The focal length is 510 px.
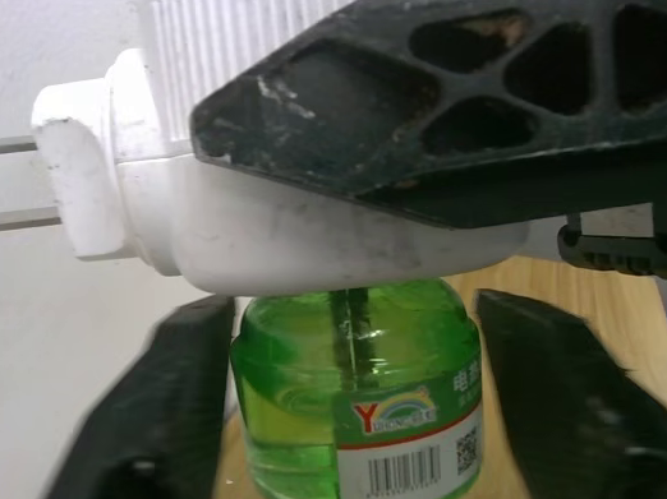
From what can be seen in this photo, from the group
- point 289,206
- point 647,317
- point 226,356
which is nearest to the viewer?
point 289,206

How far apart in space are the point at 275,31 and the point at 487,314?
0.190ft

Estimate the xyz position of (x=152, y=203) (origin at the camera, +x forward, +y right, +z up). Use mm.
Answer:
(67, -24, 6)

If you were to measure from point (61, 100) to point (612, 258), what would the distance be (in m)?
0.122

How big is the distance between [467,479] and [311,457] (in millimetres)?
25

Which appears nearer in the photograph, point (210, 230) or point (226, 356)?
point (210, 230)

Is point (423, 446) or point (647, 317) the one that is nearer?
point (423, 446)

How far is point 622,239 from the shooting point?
0.398 ft

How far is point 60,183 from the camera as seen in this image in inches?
2.81

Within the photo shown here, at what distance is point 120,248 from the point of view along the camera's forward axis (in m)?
0.075

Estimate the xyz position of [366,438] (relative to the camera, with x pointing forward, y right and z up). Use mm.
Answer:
(75, 5, -28)

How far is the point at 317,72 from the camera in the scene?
56 millimetres

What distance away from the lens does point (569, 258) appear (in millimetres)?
144

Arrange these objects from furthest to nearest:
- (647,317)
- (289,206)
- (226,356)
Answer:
(647,317) > (226,356) > (289,206)

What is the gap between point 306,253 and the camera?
0.063 m

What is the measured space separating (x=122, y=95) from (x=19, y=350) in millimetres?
155

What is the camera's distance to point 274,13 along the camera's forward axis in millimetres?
63

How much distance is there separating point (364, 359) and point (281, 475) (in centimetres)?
2.6

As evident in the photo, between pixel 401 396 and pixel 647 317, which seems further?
pixel 647 317

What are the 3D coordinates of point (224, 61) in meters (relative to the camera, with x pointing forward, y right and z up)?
(0.059, -0.013, 0.022)

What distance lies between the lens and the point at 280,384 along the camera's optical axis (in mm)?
78

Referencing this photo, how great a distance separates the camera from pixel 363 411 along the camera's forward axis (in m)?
0.075

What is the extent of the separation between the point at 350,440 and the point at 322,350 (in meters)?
0.014
